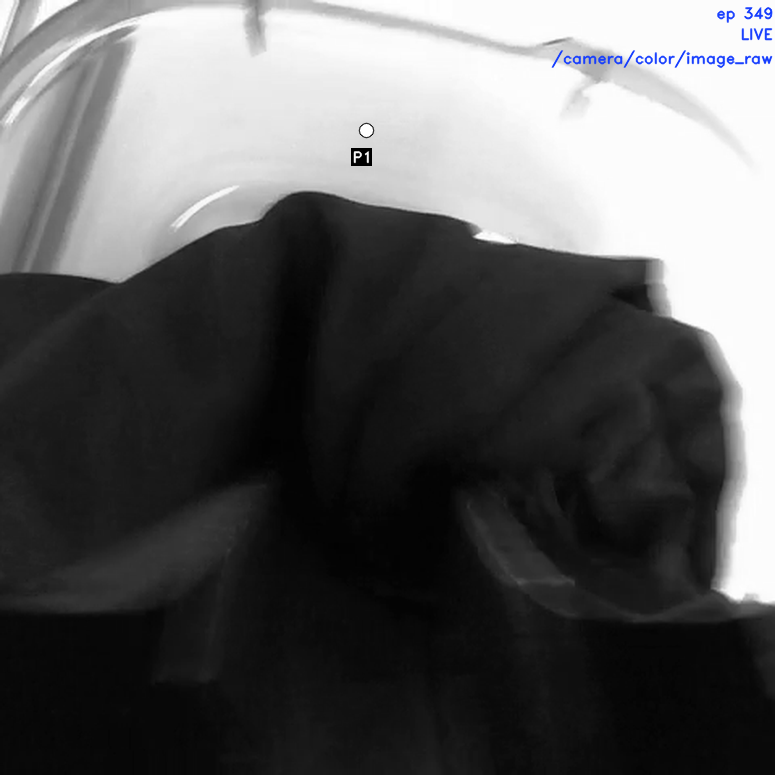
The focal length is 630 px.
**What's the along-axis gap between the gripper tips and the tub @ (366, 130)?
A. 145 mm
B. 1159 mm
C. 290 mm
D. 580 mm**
A

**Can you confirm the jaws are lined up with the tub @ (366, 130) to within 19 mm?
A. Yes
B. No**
A

